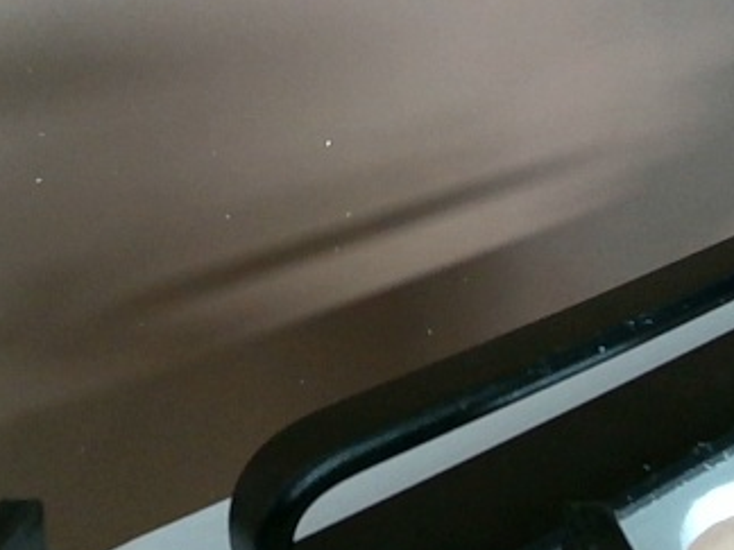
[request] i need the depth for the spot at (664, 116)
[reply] 15 in
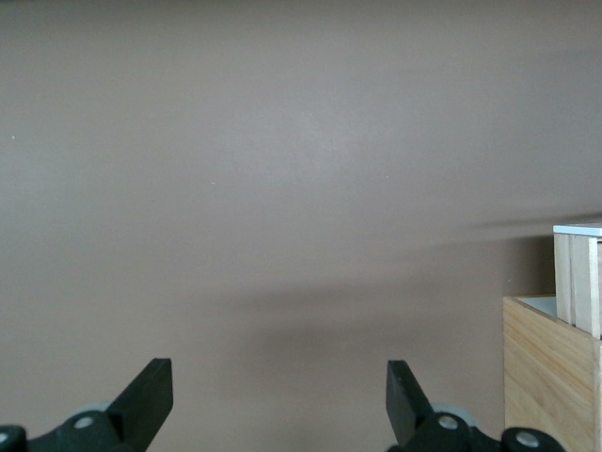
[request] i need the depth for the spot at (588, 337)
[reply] 16 in
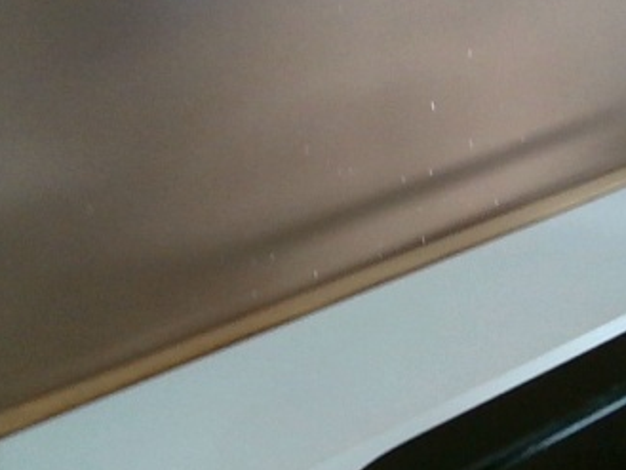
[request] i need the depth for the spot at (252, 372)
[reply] 11 in
